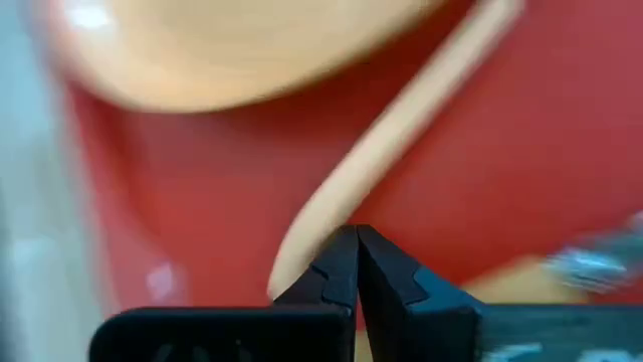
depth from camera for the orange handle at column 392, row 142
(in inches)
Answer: 4.4in
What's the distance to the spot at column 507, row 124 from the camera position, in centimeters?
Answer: 10.2cm
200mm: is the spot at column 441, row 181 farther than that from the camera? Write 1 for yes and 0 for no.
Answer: 0
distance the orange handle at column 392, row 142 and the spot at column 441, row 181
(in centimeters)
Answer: 2.1cm
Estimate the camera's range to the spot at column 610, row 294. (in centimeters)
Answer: 8.5cm
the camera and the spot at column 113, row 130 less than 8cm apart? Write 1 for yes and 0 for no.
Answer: 0
